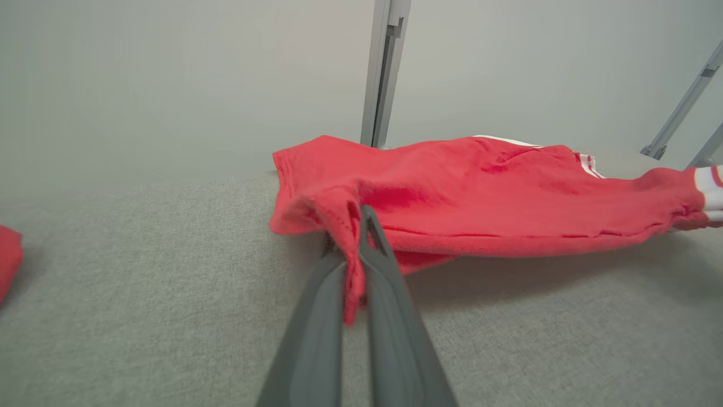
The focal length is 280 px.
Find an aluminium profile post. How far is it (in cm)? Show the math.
Pixel: (385, 68)
Edge pixels: (367, 69), (397, 74)
Span in the image = √((397 − 367)² + (74 − 69)²) = 30 px
Physical span ≈ 6.2 cm
Depth = focal length × physical span / span in the image = 280 × 6.2 / 30 = 57.9 cm
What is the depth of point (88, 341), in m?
0.136
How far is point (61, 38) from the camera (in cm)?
37.4
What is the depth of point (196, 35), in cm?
42.4
